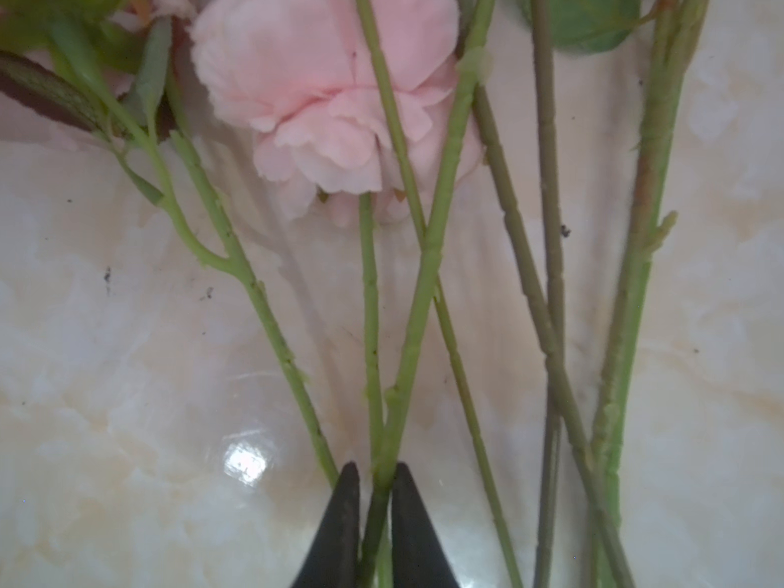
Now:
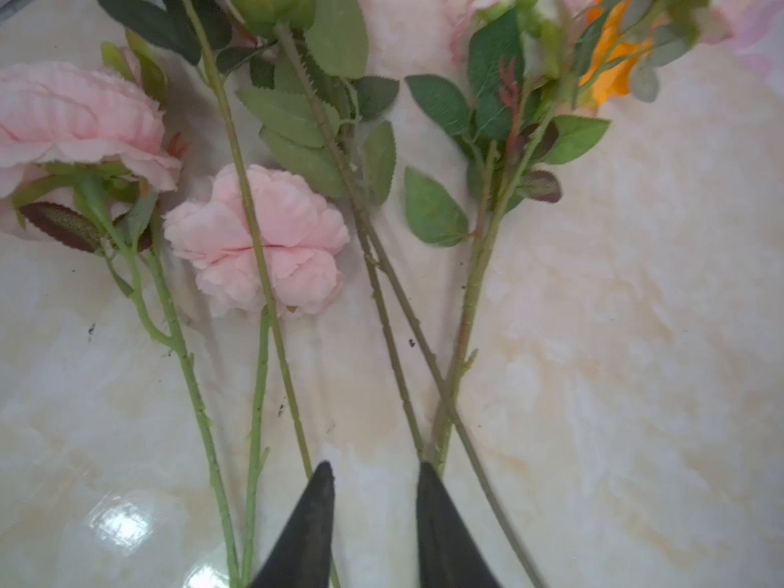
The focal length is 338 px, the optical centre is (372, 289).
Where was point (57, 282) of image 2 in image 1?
[55, 220]
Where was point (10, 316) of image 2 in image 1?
[13, 272]
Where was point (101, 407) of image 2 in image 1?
[141, 375]
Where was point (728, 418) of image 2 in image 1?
out of view
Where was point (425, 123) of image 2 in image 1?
out of view
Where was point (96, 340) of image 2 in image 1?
[117, 289]
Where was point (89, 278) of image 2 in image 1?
[90, 207]
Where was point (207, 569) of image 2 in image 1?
hidden
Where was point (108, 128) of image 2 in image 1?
out of view
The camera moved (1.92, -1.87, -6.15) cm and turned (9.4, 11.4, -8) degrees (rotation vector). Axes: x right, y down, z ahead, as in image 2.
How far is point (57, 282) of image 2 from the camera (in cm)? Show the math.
Match in image 1: (55, 220)
Lens distortion: small
Without the rotation = (55, 220) rotated by (-9.4, -11.4, 8) degrees = (-73, 209)
Parallax in x = -73 - 57 = -130 px
Pixels from centre = -73 - 372 = -445 px
Depth = (focal length * move right - pixels from centre * move ahead) / parallax = (338 * 1.92 - (-445) * (-6.15)) / (-130) = (648.96 - 2736.75) / (-130) = -2087.79 / (-130) = 16.1 cm
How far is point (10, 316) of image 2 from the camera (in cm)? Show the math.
Match in image 1: (13, 272)
Lens distortion: small
Without the rotation = (13, 272) rotated by (-9.4, -11.4, 8) degrees = (-162, 261)
Parallax in x = -162 - 10 = -172 px
Pixels from centre = -162 - 372 = -534 px
Depth = (focal length * move right - pixels from centre * move ahead) / parallax = (338 * 1.92 - (-534) * (-6.15)) / (-172) = (648.96 - 3284.1) / (-172) = -2635.14 / (-172) = 15.3 cm
